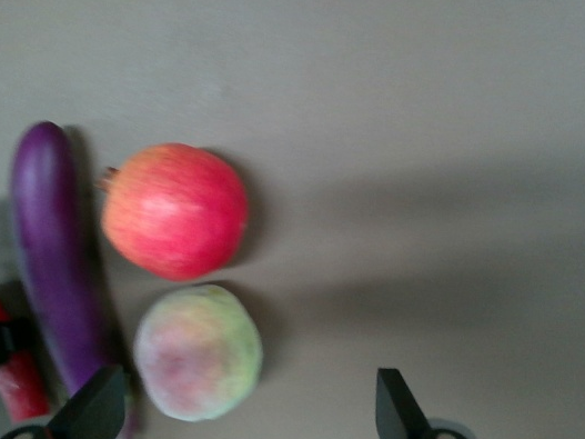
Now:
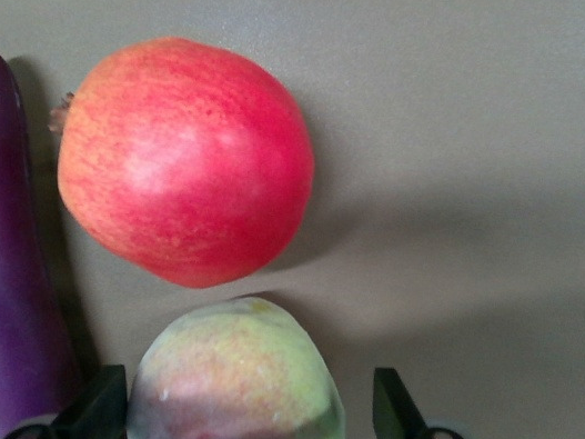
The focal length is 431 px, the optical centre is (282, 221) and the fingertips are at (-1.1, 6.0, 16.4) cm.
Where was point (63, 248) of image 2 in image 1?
[96, 245]
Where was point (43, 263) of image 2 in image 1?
[87, 257]
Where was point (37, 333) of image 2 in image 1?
[83, 300]
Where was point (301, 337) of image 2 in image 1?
[235, 309]
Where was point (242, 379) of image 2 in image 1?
[199, 331]
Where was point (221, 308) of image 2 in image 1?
[192, 291]
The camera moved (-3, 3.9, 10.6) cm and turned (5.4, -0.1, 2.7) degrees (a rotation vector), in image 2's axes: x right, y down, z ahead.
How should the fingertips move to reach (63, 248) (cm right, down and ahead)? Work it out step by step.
In image 1: (96, 245)
Lens distortion: small
Without the rotation = (96, 245) rotated by (-5.4, 0.1, -2.7) degrees = (97, 295)
Shift in y = 295 − 248 = 47 px
Pixels from centre = 295 − 221 = 74 px
Depth = (focal length × move down − pixels from centre × move ahead) / shift = (431 × 3.9 − 74 × 10.6) / 47 = (1680.9 − 784.4) / 47 = 896.5 / 47 = 19.1 cm
Right of the camera = (x − centre x) × depth / focal length = (63 − 282) × 19.1 / 431 = -9.7 cm
Down from the camera = (y − centre y) × depth / focal length = (248 − 221) × 19.1 / 431 = 1.2 cm
Offset = (right, down, depth) − fingertips = (-9.7, 1.2, 19.1) − (-1.1, 6.0, 16.4) = (-8.6, -4.8, 2.7) cm
Between the fingers? no
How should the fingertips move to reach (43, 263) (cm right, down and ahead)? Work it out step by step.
In image 1: (87, 257)
Lens distortion: small
Without the rotation = (87, 257) rotated by (-5.4, 0.1, -2.7) degrees = (88, 308)
Shift in x = 88 − 43 = 45 px
Pixels from centre = 88 − 282 = -194 px
Depth = (focal length × move right − pixels from centre × move ahead) / shift = (431 × (-3) − (-194) × 10.6) / 45 = (-1293 − (-2056.4)) / 45 = 763.4 / 45 = 17.0 cm
Right of the camera = (x − centre x) × depth / focal length = (43 − 282) × 17.0 / 431 = -9.4 cm
Down from the camera = (y − centre y) × depth / focal length = (263 − 221) × 17.0 / 431 = 1.7 cm
Offset = (right, down, depth) − fingertips = (-9.4, 1.7, 17.0) − (-1.1, 6.0, 16.4) = (-8.3, -4.3, 0.6) cm
Between the fingers? no
